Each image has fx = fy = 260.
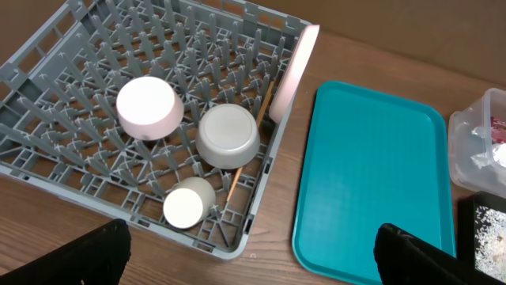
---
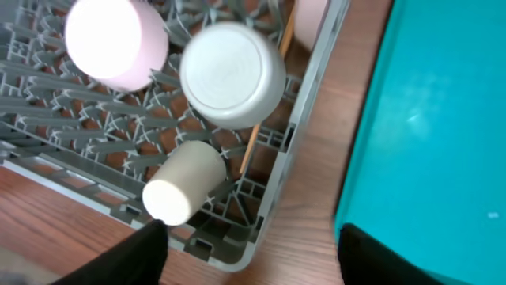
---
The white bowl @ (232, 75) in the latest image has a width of 113 millimetres.
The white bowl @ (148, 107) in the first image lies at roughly 437 millimetres from the camera.
